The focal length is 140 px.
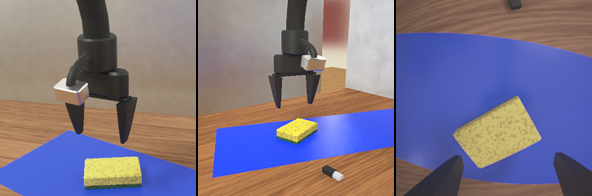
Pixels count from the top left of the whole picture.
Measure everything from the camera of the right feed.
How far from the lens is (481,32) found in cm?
16.7

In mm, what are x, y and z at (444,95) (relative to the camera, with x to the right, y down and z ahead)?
(-70, -3, 188)

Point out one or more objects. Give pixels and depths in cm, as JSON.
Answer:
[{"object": "sponge", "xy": [497, 132], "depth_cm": 16.8}]

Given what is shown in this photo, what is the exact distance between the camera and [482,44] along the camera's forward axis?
0.17 meters

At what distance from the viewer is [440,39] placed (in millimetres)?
172

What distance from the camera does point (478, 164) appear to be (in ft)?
0.59

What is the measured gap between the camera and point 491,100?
0.18 metres

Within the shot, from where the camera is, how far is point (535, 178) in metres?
0.21

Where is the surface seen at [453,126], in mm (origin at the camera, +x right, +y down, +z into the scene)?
(-59, 42, 197)

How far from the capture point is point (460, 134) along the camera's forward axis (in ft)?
0.56

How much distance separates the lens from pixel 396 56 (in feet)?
0.59
